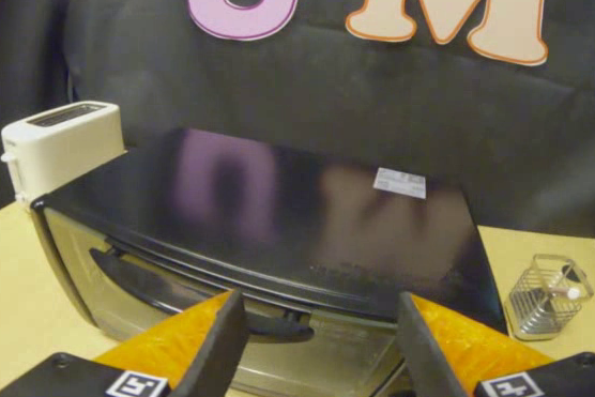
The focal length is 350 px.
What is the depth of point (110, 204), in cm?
22.6
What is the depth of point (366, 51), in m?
0.607
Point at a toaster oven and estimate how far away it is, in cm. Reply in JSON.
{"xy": [273, 233], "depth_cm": 22.9}
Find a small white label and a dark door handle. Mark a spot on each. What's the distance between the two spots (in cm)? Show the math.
Small white label: at (398, 182), depth ≈ 33.2 cm
Dark door handle: at (142, 287), depth ≈ 16.9 cm
Offset across the image ≈ 18.2 cm
Depth offset = 33.2 − 16.9 = 16.3 cm
Total distance = √(offset across the image² + depth offset²) = √(18.2² + 16.3²) = 24.4 cm
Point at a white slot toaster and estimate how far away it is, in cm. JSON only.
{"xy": [61, 144], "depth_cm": 45.7}
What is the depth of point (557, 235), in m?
0.586
